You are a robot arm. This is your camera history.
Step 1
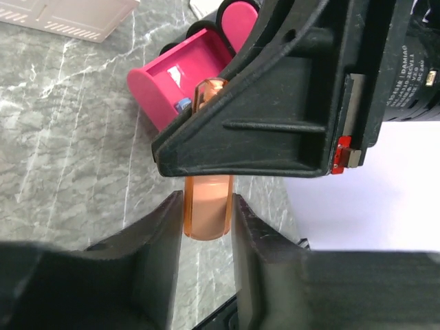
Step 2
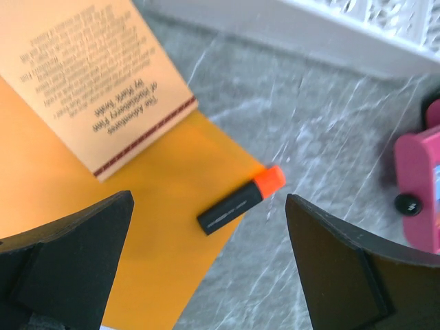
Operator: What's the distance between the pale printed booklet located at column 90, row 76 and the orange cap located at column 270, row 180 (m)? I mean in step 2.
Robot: 0.196
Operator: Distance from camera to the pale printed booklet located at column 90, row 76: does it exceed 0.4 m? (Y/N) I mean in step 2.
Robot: N
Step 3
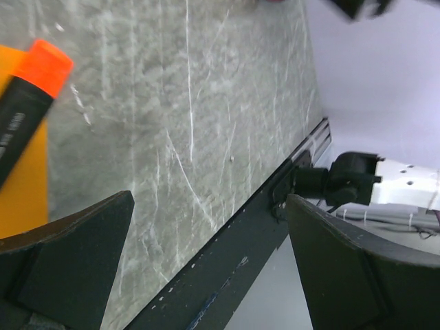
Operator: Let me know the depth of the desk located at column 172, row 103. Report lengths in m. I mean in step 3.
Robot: 0.292
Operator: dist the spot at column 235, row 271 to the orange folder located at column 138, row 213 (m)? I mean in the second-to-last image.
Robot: 0.139
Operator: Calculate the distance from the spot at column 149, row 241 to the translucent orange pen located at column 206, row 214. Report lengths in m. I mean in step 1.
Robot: 0.063
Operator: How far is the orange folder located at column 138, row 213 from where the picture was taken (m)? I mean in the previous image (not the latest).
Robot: 0.252
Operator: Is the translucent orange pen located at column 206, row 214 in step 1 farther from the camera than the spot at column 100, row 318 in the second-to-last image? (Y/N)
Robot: Y
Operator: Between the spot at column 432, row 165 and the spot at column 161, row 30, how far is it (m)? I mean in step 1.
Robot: 0.590
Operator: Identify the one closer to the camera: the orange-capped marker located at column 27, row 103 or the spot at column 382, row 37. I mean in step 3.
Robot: orange-capped marker located at column 27, row 103
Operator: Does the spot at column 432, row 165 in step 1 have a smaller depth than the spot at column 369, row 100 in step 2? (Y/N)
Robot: N
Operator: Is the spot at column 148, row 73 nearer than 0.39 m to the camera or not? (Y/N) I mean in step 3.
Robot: Y
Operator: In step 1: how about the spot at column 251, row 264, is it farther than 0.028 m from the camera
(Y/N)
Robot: Y
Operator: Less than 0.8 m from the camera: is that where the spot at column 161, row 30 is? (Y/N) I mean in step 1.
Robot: Y
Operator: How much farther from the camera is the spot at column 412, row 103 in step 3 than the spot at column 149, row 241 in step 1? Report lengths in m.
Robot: 0.534
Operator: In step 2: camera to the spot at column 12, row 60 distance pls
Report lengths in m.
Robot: 0.176
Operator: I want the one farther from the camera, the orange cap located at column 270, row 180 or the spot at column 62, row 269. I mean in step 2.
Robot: orange cap located at column 270, row 180
